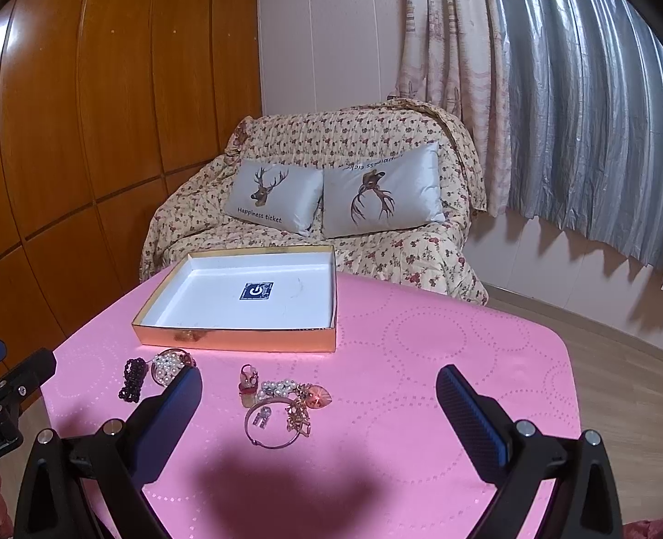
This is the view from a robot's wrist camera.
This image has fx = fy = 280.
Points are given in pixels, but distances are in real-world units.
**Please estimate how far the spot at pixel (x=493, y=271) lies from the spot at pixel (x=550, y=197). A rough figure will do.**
42 cm

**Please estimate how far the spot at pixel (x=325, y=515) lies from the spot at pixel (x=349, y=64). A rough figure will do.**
143 cm

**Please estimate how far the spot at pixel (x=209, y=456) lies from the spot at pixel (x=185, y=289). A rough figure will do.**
32 cm

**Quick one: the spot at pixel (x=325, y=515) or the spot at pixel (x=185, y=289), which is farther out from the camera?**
the spot at pixel (x=185, y=289)

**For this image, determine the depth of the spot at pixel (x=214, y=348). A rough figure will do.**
33 cm

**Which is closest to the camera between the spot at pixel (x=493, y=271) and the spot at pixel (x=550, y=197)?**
the spot at pixel (x=550, y=197)

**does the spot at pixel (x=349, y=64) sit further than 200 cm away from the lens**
no

